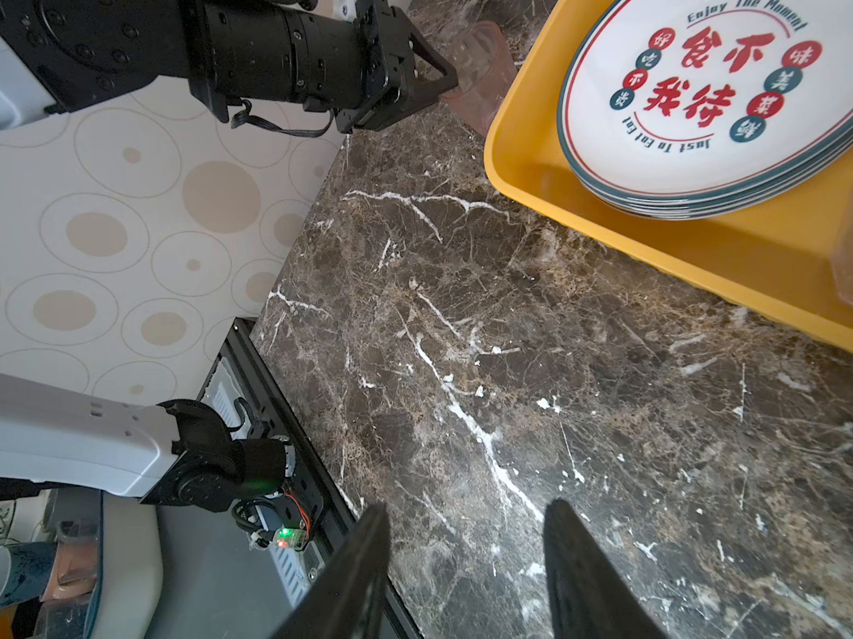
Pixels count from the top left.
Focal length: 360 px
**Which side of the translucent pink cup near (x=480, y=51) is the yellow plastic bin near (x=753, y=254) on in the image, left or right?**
right

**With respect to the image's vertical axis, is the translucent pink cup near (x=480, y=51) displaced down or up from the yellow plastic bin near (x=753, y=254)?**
up

